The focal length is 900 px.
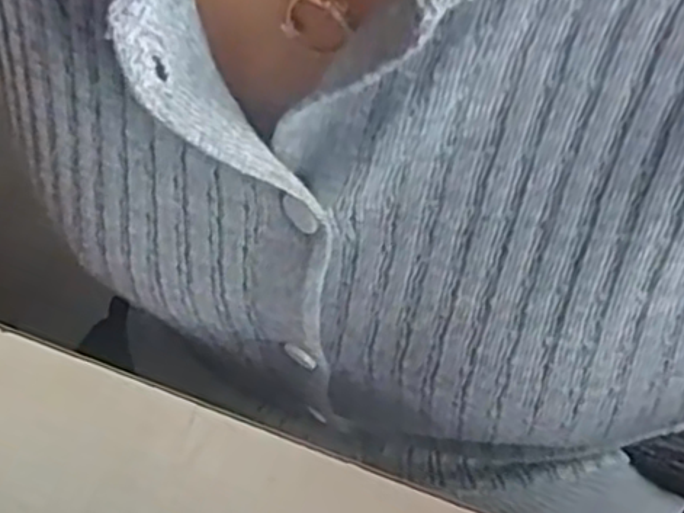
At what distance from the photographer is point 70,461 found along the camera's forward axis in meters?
0.278

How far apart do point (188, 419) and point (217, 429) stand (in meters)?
0.010

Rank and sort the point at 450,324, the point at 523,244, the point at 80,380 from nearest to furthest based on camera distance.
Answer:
the point at 523,244 < the point at 450,324 < the point at 80,380

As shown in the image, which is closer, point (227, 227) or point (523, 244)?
point (523, 244)

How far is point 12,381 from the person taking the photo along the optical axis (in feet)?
0.950

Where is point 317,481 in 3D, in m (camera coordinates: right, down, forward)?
(-0.008, 0.070, 0.276)

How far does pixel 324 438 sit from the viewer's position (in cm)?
37.8

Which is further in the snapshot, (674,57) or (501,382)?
(501,382)

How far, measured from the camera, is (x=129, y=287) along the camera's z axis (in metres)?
0.275

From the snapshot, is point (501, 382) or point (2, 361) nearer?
point (501, 382)

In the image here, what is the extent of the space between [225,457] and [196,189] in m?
0.091

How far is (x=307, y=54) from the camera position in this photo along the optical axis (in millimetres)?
204

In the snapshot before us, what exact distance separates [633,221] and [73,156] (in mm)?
145

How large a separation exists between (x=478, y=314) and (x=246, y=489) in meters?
0.097

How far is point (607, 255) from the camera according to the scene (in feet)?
0.668

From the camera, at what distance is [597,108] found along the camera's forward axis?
187 mm

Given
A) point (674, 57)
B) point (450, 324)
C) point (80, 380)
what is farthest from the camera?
point (80, 380)

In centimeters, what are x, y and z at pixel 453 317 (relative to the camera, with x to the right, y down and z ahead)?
(2.8, 1.6, 23.3)

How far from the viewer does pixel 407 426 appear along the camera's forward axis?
292mm

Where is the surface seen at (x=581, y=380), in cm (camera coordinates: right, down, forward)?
(5.9, 3.1, 23.0)

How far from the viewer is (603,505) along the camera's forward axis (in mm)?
397

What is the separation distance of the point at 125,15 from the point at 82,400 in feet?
0.506

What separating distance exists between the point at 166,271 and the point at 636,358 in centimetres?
12.9
